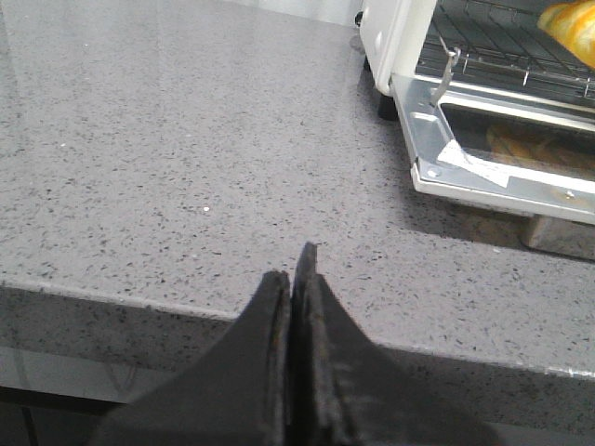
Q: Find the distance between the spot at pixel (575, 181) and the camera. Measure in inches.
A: Around 10.3 inches.
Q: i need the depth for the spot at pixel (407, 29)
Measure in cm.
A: The spot at pixel (407, 29) sits about 34.6 centimetres away.
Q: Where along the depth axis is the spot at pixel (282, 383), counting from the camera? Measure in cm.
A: The depth is 8.2 centimetres.
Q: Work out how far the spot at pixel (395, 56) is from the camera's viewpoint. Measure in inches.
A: Somewhere near 14.0 inches.
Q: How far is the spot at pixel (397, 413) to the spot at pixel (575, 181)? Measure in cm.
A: Around 25.0 centimetres.
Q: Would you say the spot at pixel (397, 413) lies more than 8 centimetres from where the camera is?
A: No
